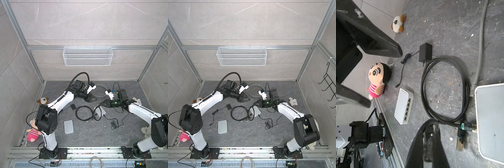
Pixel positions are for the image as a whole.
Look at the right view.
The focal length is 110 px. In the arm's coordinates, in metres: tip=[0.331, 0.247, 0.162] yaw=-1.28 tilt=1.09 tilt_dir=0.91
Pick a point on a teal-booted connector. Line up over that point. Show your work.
Teal-booted connector: pixel (465, 126)
Where the gripper would land: (488, 128)
Offset right in the image: about -0.043 m
Offset up in the image: about 0.000 m
Image right, in the arm's axes = (cos(yaw), sin(yaw)) = (cos(-1.28), sin(-1.28)) = (0.287, -0.958)
Image up, in the arm's axes = (-sin(yaw), cos(yaw)) = (0.958, 0.287)
Move = offset right * image right + offset up * image up = -0.043 * (0.287, -0.958) + 0.000 * (0.958, 0.287) = (-0.012, 0.041) m
New position = tip + move = (0.331, 0.247) + (-0.012, 0.041) = (0.319, 0.288) m
Distance to move = sqrt((-0.012)^2 + 0.041^2) = 0.043 m
Lined up to begin with (within 0.02 m)? 0.043 >= 0.02, so no
